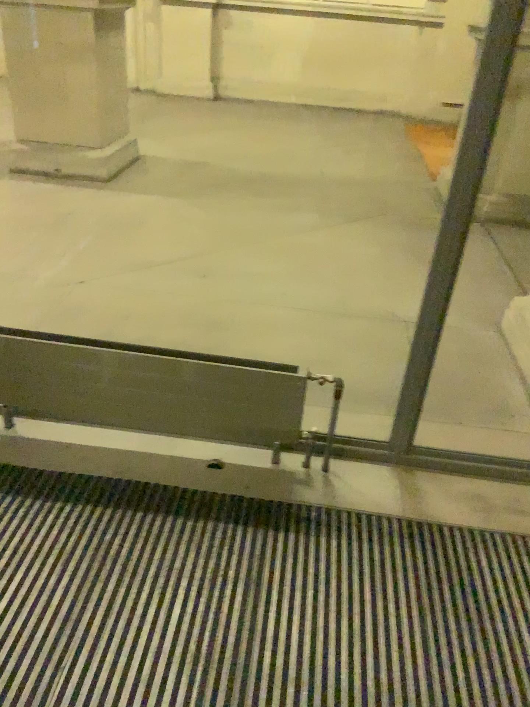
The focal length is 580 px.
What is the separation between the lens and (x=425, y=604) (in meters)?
1.62

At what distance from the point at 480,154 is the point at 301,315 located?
161 centimetres

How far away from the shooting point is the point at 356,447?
83.0 inches

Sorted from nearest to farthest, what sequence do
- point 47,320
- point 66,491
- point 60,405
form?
point 66,491, point 60,405, point 47,320

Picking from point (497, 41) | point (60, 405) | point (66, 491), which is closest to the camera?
point (497, 41)

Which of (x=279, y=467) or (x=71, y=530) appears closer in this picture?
(x=71, y=530)

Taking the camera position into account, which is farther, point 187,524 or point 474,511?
point 474,511

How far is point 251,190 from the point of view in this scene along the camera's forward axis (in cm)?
480

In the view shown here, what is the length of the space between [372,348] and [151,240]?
5.63 ft

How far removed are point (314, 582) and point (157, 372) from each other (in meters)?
0.80

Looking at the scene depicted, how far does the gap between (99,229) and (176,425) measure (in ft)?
7.51

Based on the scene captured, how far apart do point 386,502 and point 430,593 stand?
345 mm

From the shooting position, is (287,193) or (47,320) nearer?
(47,320)

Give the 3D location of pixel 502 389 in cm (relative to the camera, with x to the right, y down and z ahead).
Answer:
(105, 19, 258)

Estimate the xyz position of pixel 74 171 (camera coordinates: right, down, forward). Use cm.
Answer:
(-155, -143, 479)

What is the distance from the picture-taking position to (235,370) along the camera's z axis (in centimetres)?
189

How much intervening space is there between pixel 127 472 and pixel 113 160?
139 inches

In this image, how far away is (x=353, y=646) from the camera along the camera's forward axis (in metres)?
1.51

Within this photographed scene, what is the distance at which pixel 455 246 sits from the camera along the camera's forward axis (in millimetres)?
1696

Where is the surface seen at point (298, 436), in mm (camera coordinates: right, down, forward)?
(120, 317, 2051)

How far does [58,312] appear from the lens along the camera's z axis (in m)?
2.91

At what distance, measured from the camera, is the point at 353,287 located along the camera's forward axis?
3396 mm

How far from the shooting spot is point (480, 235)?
4301mm
